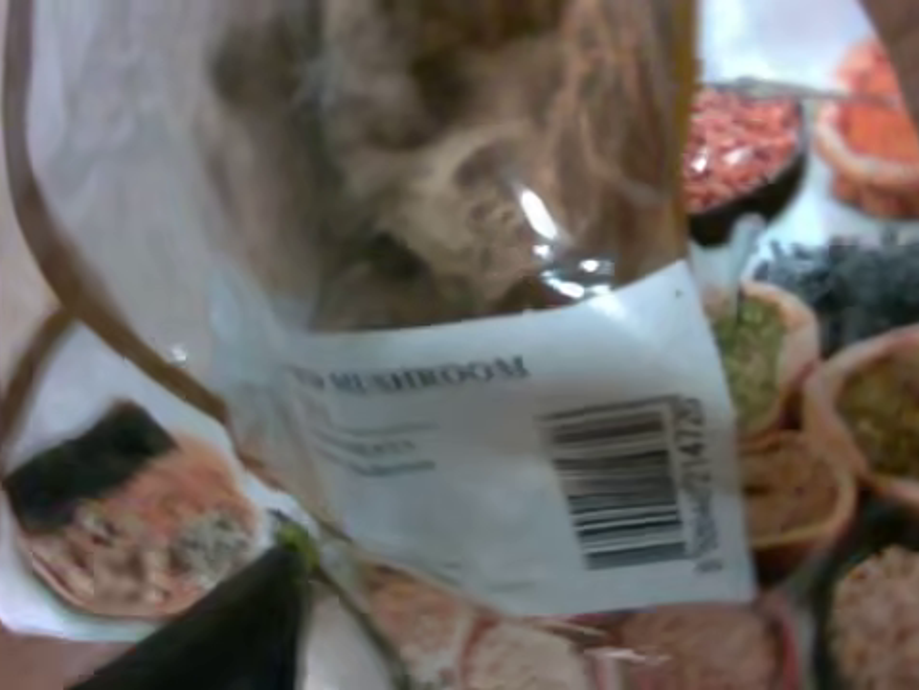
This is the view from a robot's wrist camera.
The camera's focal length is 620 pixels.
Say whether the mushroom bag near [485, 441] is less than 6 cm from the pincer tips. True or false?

true

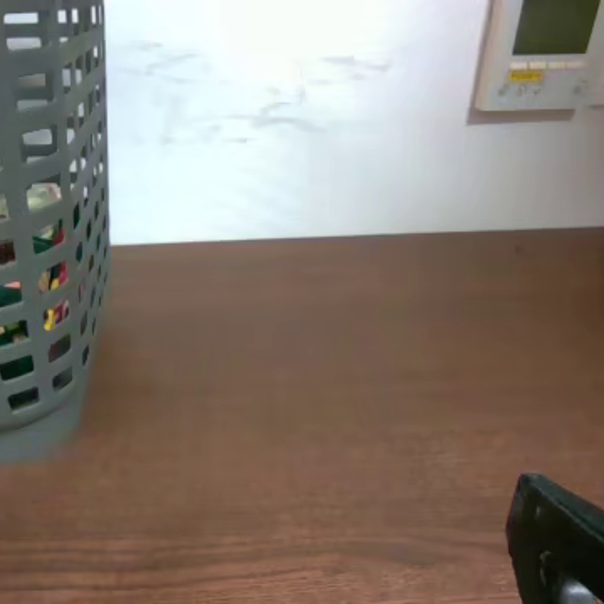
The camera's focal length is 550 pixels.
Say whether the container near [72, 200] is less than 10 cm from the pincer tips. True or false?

false

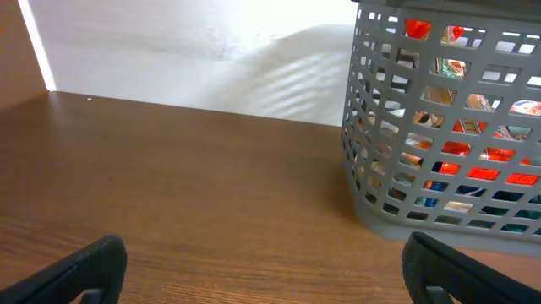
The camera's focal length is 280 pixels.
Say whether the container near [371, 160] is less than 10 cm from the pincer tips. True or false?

false

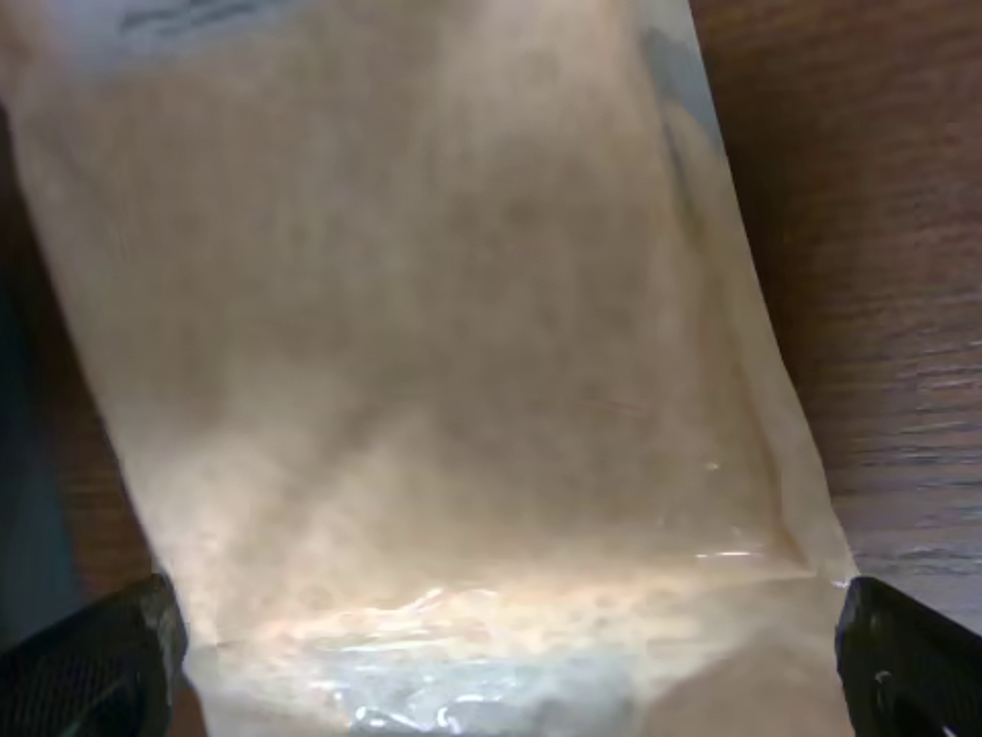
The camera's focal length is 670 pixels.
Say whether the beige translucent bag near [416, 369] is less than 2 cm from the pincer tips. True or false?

false

